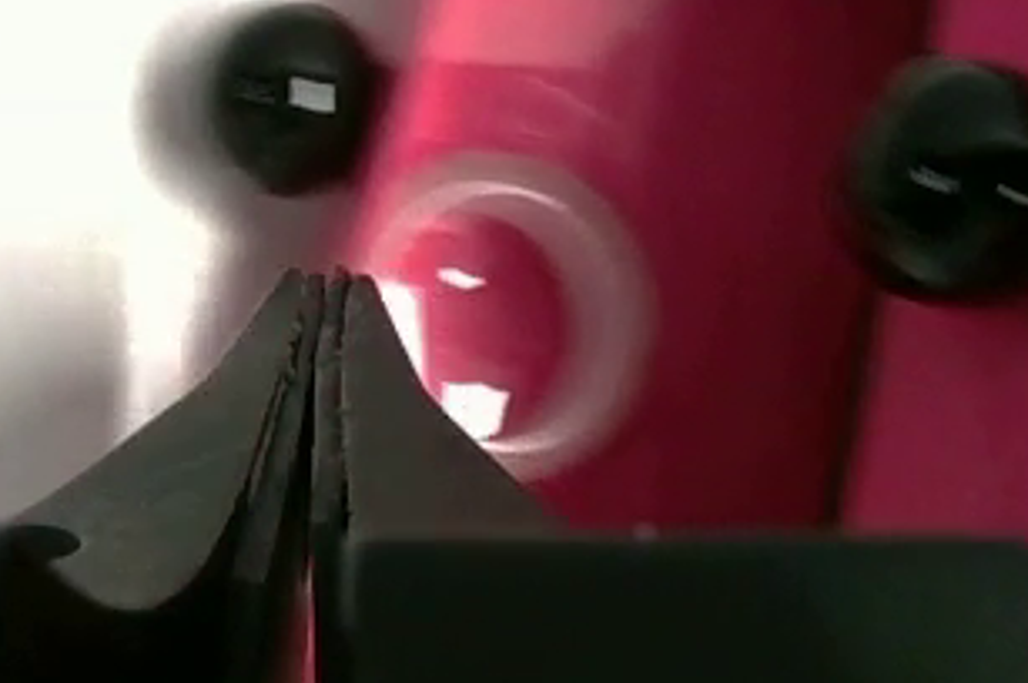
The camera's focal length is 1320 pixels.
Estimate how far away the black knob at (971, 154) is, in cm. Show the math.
Real span ≈ 2.8 cm
Edges: (971, 61), (971, 299)
Apparent span = 299 − 61 = 238 px
Depth = focal length × real span ÷ apparent span = 1320 × 2.8 ÷ 238 = 15.5 cm
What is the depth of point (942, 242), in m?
0.15
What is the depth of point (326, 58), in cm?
19.2
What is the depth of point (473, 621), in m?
0.03
